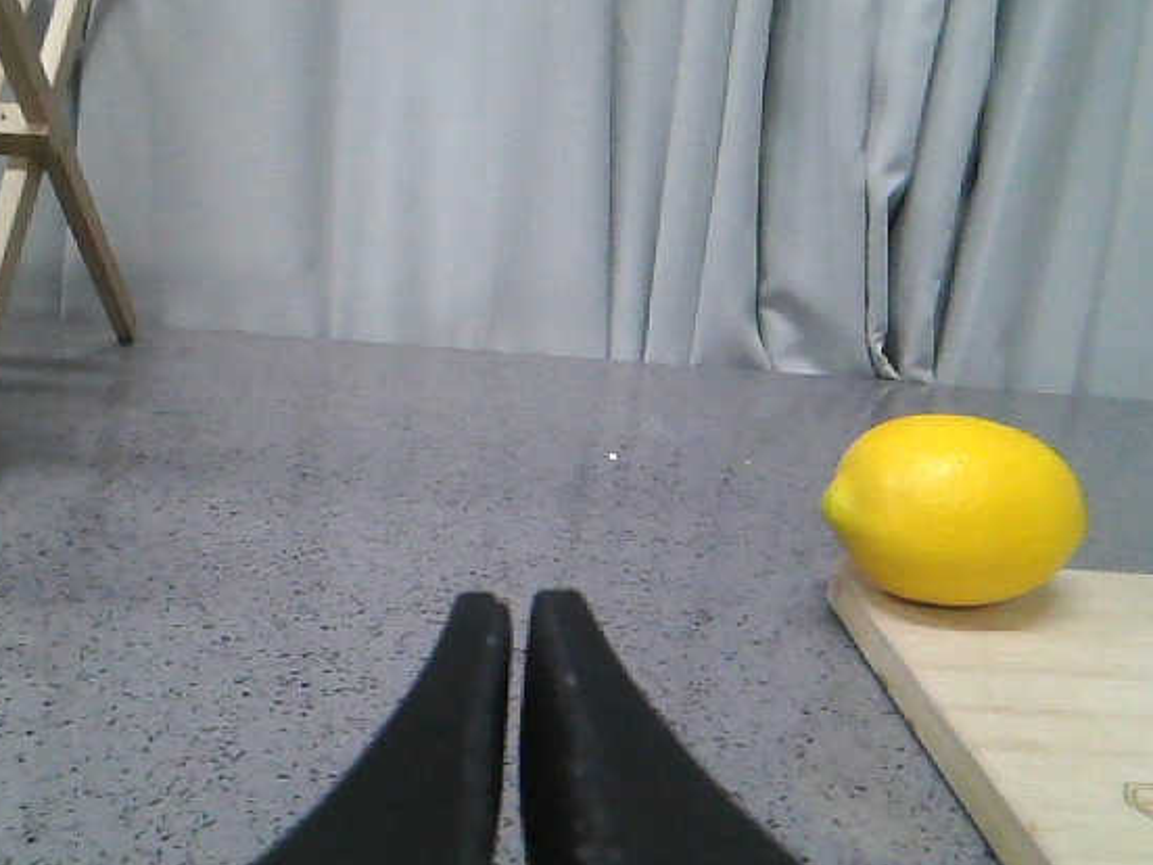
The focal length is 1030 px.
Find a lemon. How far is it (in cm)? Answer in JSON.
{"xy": [953, 508], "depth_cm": 32.7}
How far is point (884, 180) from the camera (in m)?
0.670
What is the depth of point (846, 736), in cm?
31.0
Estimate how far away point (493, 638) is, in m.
0.097
